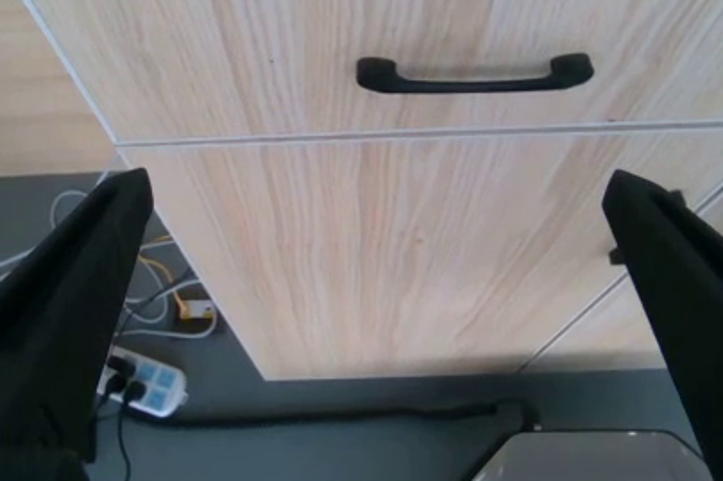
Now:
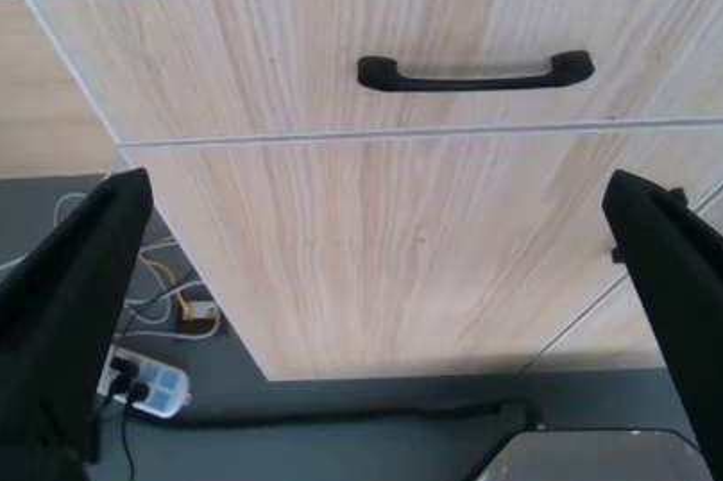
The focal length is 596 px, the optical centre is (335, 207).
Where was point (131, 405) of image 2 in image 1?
[127, 403]
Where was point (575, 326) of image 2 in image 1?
[573, 326]
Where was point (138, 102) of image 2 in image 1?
[136, 102]
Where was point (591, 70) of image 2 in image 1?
[591, 73]
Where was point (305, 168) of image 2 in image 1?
[303, 169]
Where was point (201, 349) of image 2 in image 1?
[198, 348]
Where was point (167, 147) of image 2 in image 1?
[165, 147]
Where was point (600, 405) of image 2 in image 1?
[597, 405]
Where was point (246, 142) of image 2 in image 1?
[244, 142]
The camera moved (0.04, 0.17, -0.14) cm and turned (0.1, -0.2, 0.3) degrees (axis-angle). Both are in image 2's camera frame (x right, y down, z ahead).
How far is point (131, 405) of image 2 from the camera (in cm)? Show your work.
Same point in image 1: (127, 403)
Lens distortion: small
With the camera's turn undone = (127, 403) rotated by (-0.1, 0.2, -0.3) degrees = (130, 405)
Shift in x = 130 - 131 = -1 px, too small to triangulate
Estimated depth ≈ 98.6 cm
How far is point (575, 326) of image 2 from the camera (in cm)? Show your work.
Same point in image 1: (573, 326)
Lens distortion: small
With the camera's turn undone = (573, 326) rotated by (-0.1, 0.2, -0.3) degrees = (576, 326)
Shift in x = 576 - 575 = 1 px, too small to triangulate
Estimated depth ≈ 77.3 cm
